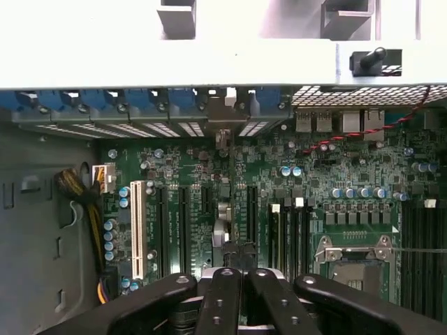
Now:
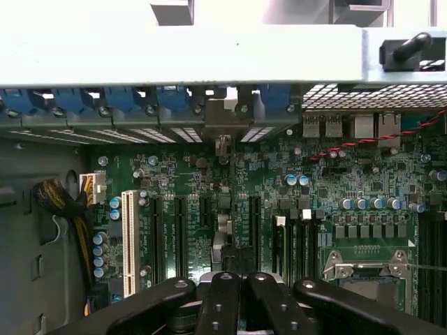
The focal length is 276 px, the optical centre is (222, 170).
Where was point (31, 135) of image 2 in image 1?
[54, 129]
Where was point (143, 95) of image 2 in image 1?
[155, 94]
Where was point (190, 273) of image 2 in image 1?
[193, 256]
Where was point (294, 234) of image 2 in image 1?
[288, 221]
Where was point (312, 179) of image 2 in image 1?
[305, 170]
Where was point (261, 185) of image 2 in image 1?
[258, 176]
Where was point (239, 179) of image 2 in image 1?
[238, 171]
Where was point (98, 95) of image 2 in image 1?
[116, 94]
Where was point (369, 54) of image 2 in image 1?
[341, 63]
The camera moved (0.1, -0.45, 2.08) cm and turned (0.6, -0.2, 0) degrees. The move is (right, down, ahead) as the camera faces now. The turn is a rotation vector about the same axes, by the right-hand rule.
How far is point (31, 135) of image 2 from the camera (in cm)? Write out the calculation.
Same point in image 1: (54, 129)
Lens distortion: small
With the camera's turn undone = (54, 129) rotated by (-0.6, 0.2, 0) degrees = (56, 132)
Parallax in x = 56 − 31 = 25 px
Pixels from centre = 56 − 222 = -166 px
Depth = (focal length × move right − pixels from centre × move ahead) ÷ parallax = (276 × 0.1 − (-166) × 2.08) ÷ 25 = (27.6 − (-345.28)) ÷ 25 = 372.88 ÷ 25 = 14.9 cm
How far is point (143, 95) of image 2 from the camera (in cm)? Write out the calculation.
Same point in image 1: (155, 94)
Lens distortion: small
With the camera's turn undone = (155, 94) rotated by (-0.6, 0.2, 0) degrees = (156, 97)
Parallax in x = 156 − 143 = 13 px
Pixels from centre = 156 − 222 = -66 px
Depth = (focal length × move right − pixels from centre × move ahead) ÷ parallax = (276 × 0.1 − (-66) × 2.08) ÷ 13 = (27.6 − (-137.28)) ÷ 13 = 164.88 ÷ 13 = 12.7 cm
